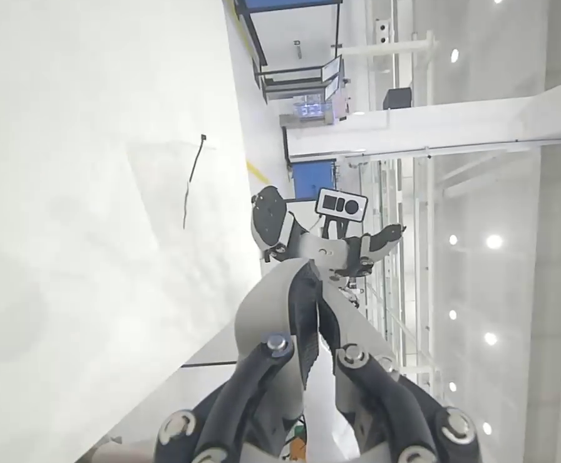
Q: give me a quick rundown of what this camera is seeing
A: The view is turned sideways, with a big white table on the left and a bright indoor space with ceiling lights on the right. Gripper fingers fill the bottom, and another robot arm or gripper faces us from across the table. A thin dark piece lies on the otherwise mostly bare table.
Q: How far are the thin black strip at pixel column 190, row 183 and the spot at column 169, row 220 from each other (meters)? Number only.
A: 0.08
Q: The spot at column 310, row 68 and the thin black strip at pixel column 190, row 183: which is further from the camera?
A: spot at column 310, row 68
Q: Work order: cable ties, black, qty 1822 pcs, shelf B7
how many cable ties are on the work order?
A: The work order lists 1822 pcs of black cable ties.
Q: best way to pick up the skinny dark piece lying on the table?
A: Pinch it gently near the middle, fingertips close to the surface.
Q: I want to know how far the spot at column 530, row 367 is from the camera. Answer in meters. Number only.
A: 2.84
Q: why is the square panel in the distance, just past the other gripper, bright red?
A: It's blue, not red.
